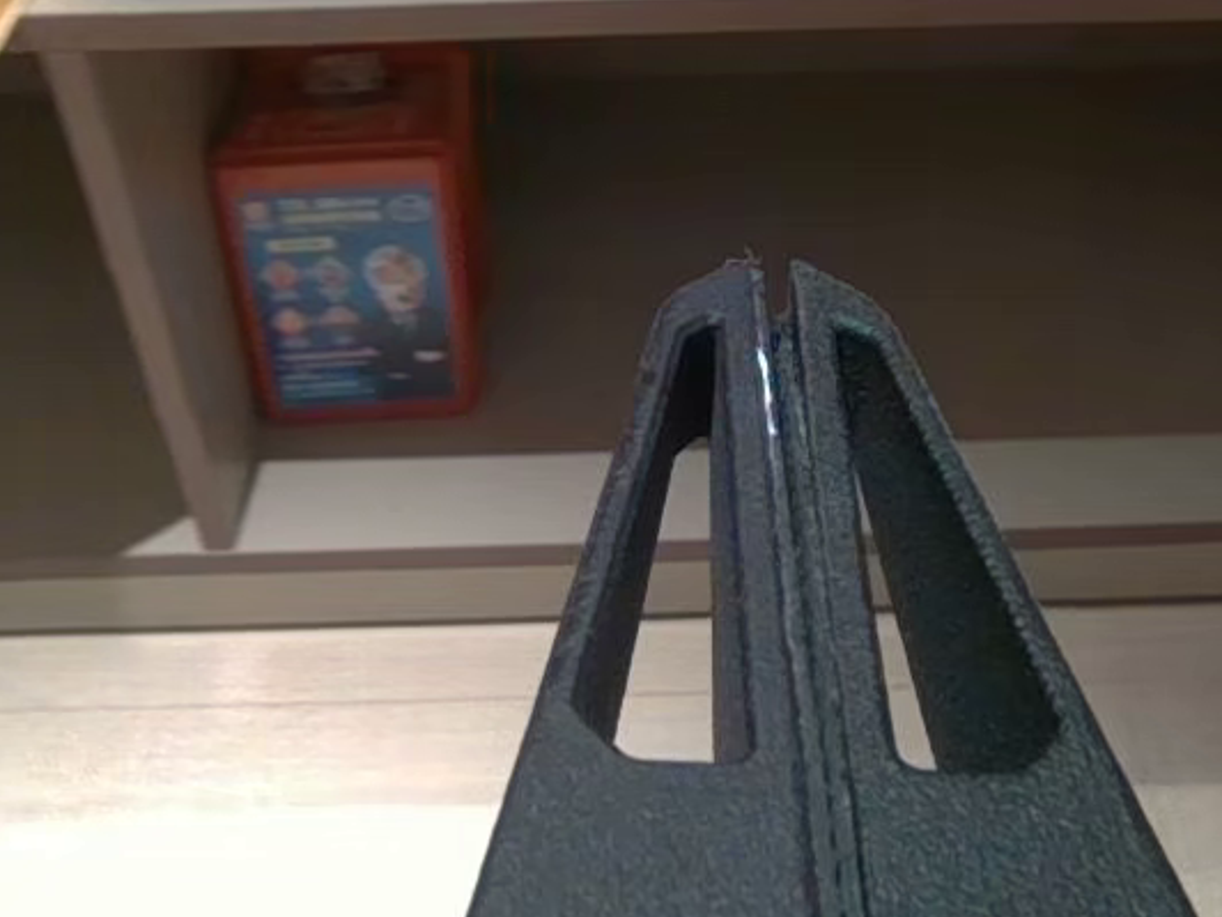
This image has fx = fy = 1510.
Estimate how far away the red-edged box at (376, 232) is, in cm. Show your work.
True span ≈ 14.6 cm
Opposite edges: (224, 239), (479, 228)
Apparent span = √((479 - 224)² + (239 - 228)²) = 255 px
Depth = focal length · true span / apparent span = 1510 · 14.6 / 255 = 86.5 cm
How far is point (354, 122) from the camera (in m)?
0.865
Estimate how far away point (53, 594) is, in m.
0.898
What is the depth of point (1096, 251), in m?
1.053
